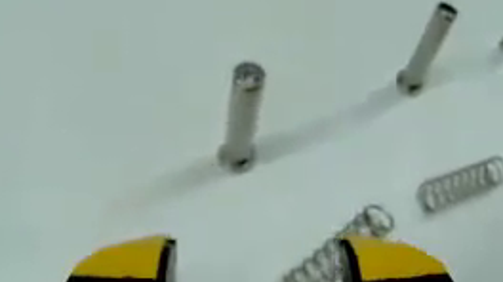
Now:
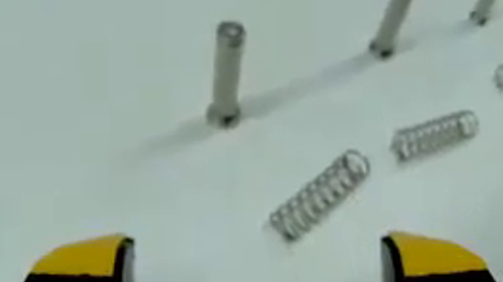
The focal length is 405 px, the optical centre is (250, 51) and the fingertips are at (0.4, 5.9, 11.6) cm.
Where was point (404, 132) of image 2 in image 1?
[431, 182]
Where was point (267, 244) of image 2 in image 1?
out of view
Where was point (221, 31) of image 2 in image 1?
[238, 73]
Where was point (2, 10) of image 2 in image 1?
[1, 22]
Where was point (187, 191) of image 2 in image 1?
[194, 241]
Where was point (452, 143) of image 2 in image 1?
[480, 192]
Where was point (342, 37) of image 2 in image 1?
[367, 69]
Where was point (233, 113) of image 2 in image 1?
[247, 156]
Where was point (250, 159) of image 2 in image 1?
[265, 206]
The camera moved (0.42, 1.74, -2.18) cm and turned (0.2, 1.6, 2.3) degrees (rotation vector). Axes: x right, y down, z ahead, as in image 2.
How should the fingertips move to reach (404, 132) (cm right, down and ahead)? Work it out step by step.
In image 1: (431, 182)
Lens distortion: too large to triangulate
Depth ≈ 19.5 cm
Right of the camera ≈ 7.9 cm
Down from the camera ≈ 4.2 cm
From the fingertips = (right, down, depth) − fingertips = (7.9, 4.2, 19.5) − (0.4, 5.9, 11.6) = (7.5, -1.7, 7.9) cm
Between the fingers? no
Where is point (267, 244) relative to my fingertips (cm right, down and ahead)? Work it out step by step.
In image 1: out of view, so can't triangulate
Depth ≈ 15.8 cm
Right of the camera ≈ 0.7 cm
Down from the camera ≈ 8.2 cm
From the fingertips = (right, down, depth) − fingertips = (0.7, 8.2, 15.8) − (0.4, 5.9, 11.6) = (0.3, 2.3, 4.2) cm
Between the fingers? no
